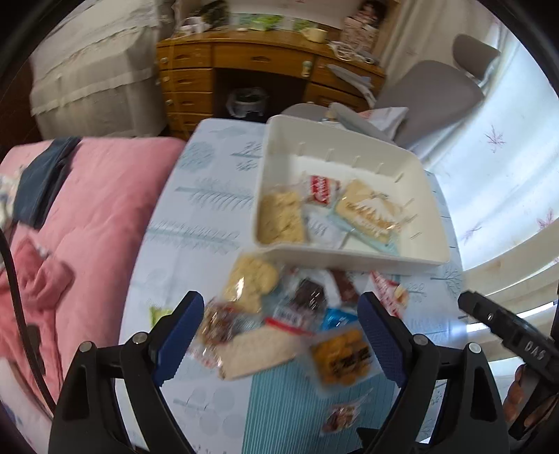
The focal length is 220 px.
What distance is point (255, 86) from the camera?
1258mm

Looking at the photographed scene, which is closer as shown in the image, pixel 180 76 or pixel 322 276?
pixel 322 276

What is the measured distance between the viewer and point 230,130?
1.420ft

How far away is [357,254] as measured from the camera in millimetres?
249

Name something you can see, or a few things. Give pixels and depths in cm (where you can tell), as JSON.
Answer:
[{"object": "red-and-white packet", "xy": [321, 190], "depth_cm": 37.3}, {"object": "white plastic bin", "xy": [353, 260], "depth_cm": 27.2}, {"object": "beige cracker pack", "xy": [281, 218], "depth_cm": 30.3}, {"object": "pink bed", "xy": [105, 196], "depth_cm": 45.6}, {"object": "small packet", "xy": [341, 417]}, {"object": "wooden desk", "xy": [245, 70]}]

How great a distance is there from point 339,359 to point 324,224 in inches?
7.97

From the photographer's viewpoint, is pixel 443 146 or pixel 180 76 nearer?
pixel 443 146

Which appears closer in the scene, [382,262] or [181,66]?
[382,262]

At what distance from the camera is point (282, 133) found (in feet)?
1.224

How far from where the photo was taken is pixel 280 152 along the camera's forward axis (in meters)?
0.408

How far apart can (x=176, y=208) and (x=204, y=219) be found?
5.8 cm

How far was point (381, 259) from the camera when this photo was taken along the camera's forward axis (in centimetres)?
25.9

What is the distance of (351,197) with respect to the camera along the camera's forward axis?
0.363m

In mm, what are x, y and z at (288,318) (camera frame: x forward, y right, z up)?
(280, 14, -111)

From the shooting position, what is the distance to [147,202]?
1.604 ft

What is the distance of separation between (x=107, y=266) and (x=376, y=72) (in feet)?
4.139

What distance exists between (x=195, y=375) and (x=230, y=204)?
0.271 m

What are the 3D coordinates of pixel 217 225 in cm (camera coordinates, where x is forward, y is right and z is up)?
(33.1, -9.6, 1.8)
